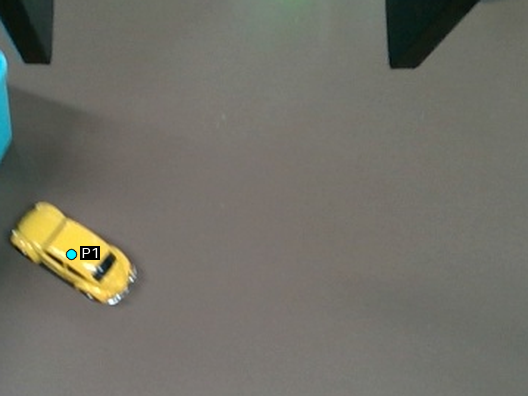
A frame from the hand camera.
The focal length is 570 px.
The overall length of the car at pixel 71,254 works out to 10.8 centimetres.
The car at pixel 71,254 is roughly 4.7 centimetres across.
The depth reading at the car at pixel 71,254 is 46.0 centimetres.
